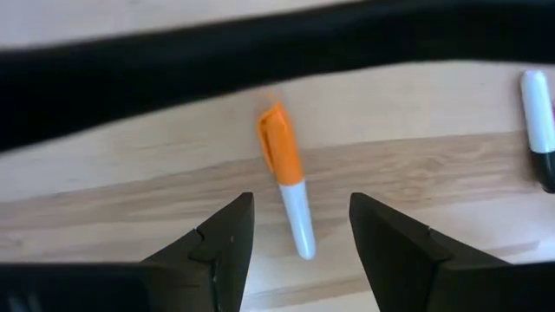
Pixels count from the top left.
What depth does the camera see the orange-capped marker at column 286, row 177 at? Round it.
13 cm

